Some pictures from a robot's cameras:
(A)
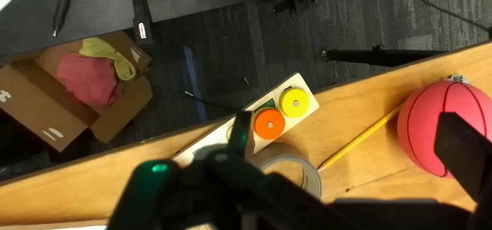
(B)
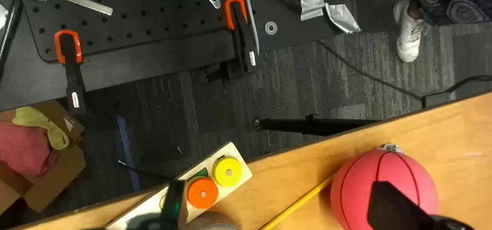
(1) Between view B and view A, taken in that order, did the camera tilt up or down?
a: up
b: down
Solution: b: down
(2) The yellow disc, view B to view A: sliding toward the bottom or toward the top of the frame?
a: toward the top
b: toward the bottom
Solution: a: toward the top
